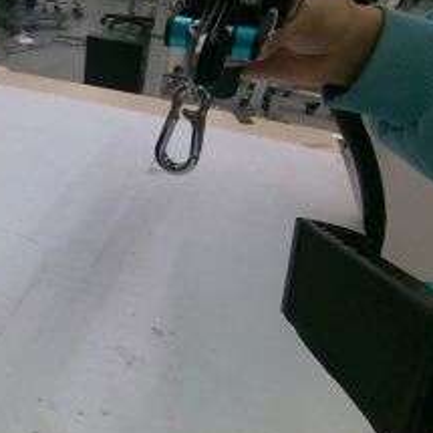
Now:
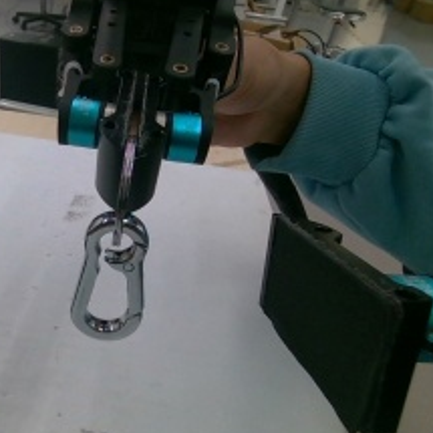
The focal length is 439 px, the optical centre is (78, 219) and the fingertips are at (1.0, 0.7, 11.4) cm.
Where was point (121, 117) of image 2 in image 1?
[203, 23]
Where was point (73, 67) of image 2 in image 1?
[179, 0]
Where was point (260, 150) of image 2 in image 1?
[331, 89]
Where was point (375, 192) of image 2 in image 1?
out of view
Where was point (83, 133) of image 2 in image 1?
[179, 38]
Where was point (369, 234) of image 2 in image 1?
[430, 171]
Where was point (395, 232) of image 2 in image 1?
out of view
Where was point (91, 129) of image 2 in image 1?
[184, 35]
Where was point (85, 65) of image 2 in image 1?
out of view
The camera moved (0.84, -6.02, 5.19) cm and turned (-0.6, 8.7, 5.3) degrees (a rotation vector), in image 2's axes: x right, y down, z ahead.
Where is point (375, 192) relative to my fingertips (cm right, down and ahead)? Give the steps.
Match in image 1: out of view, so can't triangulate
Depth ≈ 25.3 cm
Right of the camera ≈ 17.3 cm
Down from the camera ≈ -1.6 cm
Offset = (right, down, depth) − fingertips = (17.3, -1.6, 25.3) − (1.0, 0.7, 11.4) = (16.3, -2.3, 13.9) cm
If I closed now, would that point be between the fingertips? no
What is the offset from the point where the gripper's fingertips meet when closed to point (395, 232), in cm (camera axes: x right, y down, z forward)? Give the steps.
Match in image 1: out of view, so can't triangulate
Depth ≈ 25.9 cm
Right of the camera ≈ 18.9 cm
Down from the camera ≈ 0.8 cm
Offset = (right, down, depth) − fingertips = (18.9, 0.8, 25.9) − (1.0, 0.7, 11.4) = (17.9, 0.1, 14.5) cm
If I closed now, would that point be between the fingertips? no
